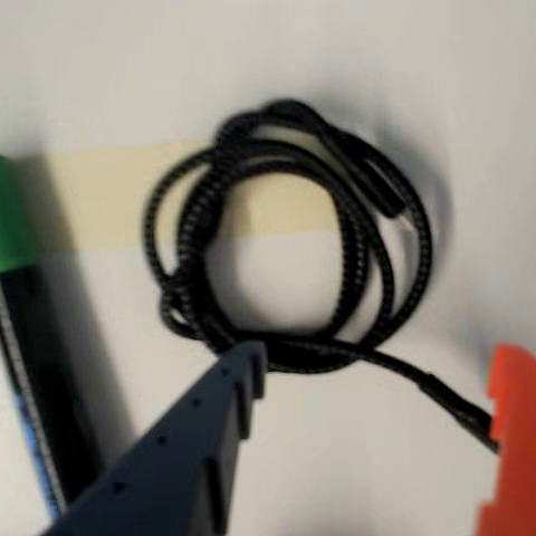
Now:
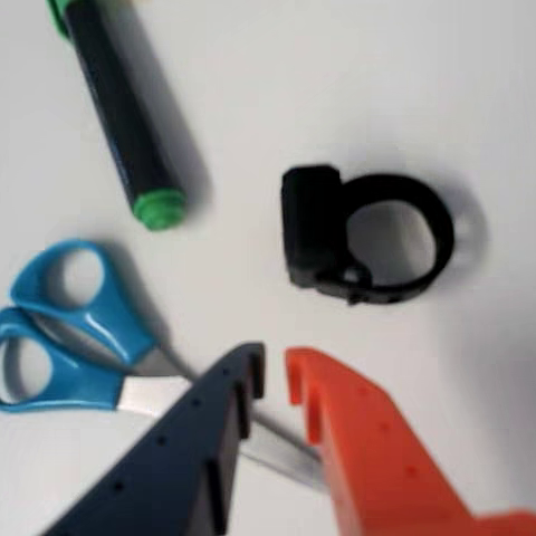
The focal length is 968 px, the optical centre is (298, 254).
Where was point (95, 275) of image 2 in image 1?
out of view
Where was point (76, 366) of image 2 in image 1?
out of view
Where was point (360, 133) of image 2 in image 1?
[340, 502]
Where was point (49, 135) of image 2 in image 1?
out of view
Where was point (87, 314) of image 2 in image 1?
out of view
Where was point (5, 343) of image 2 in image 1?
out of view
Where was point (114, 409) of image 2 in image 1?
out of view
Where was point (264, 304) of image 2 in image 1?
out of view
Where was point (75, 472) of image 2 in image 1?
out of view
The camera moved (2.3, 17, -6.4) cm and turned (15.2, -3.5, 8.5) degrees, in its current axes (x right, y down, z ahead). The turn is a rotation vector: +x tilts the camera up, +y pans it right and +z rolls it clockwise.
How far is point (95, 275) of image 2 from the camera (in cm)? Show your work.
In image 1: out of view, so can't triangulate
Estimated depth ≈ 29.8 cm
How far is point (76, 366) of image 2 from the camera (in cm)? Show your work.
In image 1: out of view, so can't triangulate
Estimated depth ≈ 28.8 cm
